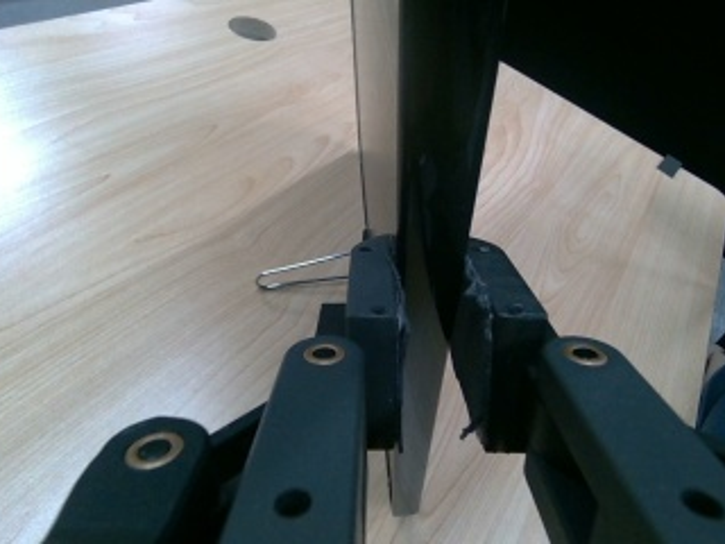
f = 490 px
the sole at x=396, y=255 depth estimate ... not visible
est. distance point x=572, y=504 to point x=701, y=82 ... 36.9 in
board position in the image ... x=427, y=171
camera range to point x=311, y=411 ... 2.5 in
